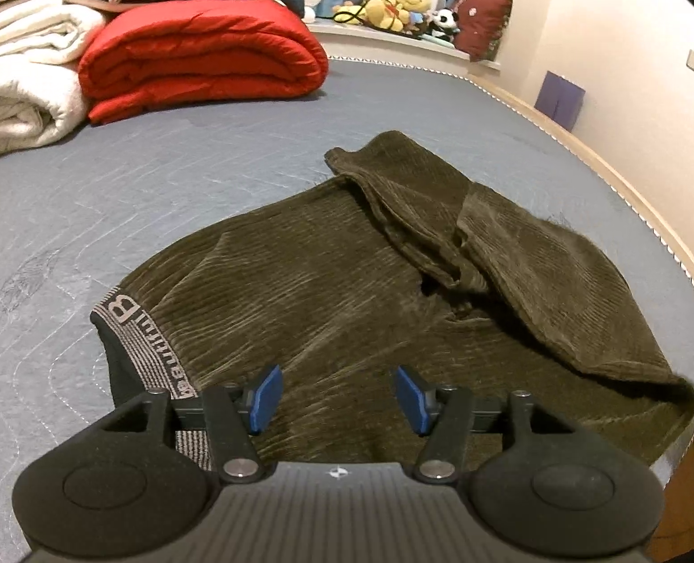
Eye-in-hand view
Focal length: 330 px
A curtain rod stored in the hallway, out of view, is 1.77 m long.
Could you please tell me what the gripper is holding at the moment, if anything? Nothing; it looks empty.
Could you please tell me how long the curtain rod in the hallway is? 1.77 m
What's the camera depth reading for the dark red cushion near <482, 25>? Round it. Maybe 104 cm.
Would you say the folded red duvet near <202, 59> or pixel <558, 157> is farther from the camera? I think pixel <558, 157>.
What distance is there between the purple box near <559, 98> and the folded red duvet near <202, 59>? Round it. Just about 131 cm.
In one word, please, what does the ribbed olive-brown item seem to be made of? Fabric
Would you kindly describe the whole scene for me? A dark olive-brown ribbed garment with a lettered waistband lies spread on a grey quilted surface, with a black gripper with blue tips in front of it. Folded bedding in red and cream is piled at the back left, and soft toys and a dark red cushion sit on a ledge at the back. A purple item leans against the pale wall on the right.
